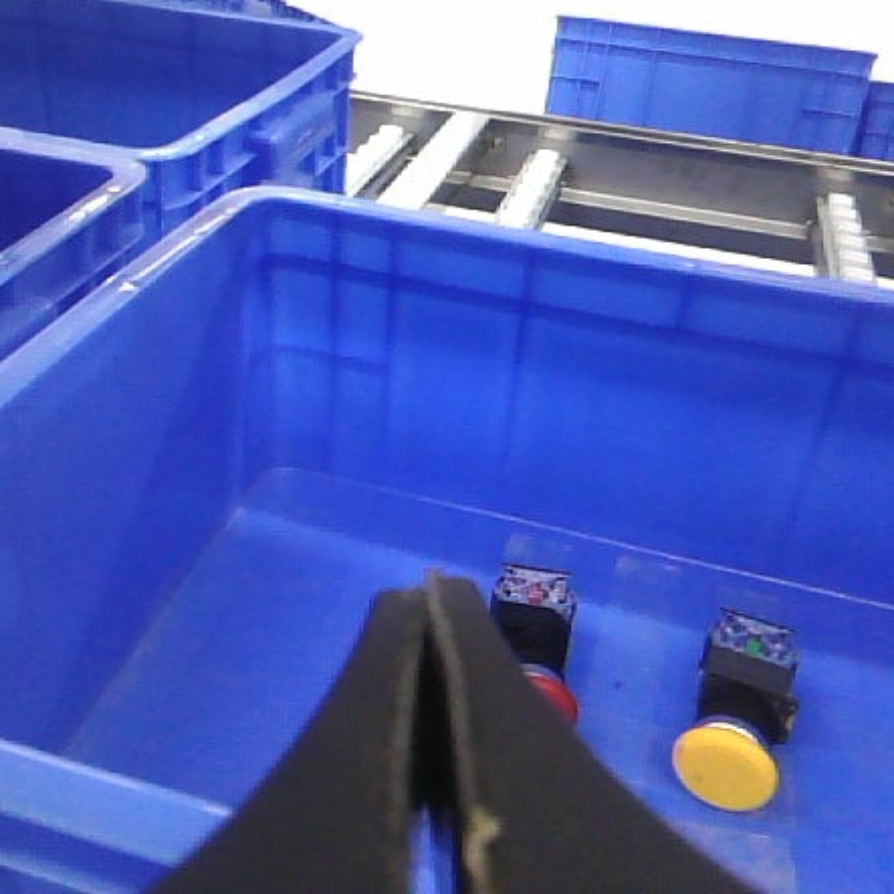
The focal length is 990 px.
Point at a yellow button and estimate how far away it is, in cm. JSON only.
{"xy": [725, 763], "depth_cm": 36.7}
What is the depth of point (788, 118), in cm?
108.9
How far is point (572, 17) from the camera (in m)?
1.118
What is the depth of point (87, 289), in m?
0.427
